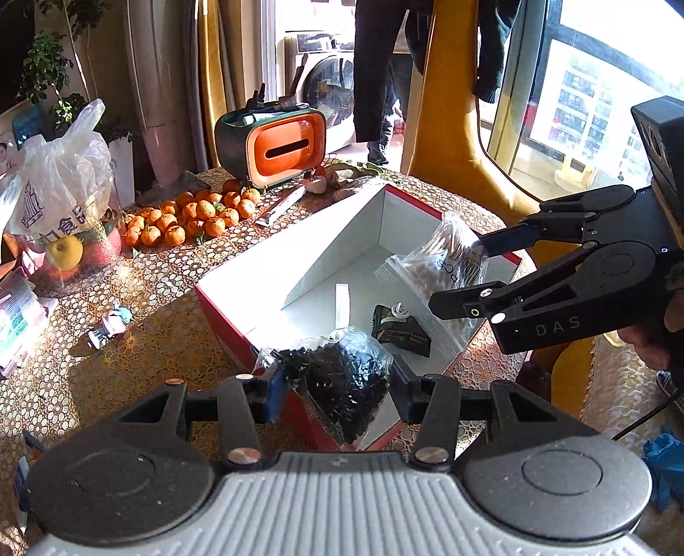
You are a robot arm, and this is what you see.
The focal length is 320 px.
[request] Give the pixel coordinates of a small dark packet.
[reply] (x=400, y=327)
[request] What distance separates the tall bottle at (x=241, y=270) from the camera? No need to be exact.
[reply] I don't see the tall bottle anywhere in the frame.
